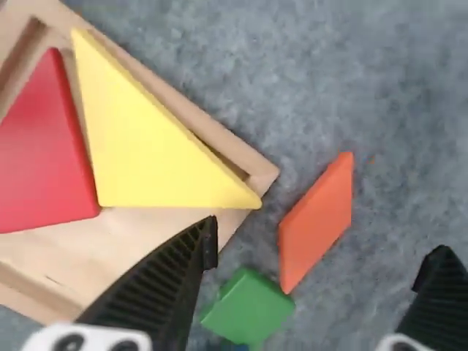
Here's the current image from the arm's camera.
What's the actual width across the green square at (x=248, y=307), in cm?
My estimate is 3.7 centimeters.
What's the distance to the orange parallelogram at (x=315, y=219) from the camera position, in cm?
The camera is 15.7 centimeters from the orange parallelogram at (x=315, y=219).
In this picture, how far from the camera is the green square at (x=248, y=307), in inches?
It's 6.6 inches away.
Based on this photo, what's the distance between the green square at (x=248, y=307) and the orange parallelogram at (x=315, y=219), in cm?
Roughly 5.6 centimeters in a straight line.
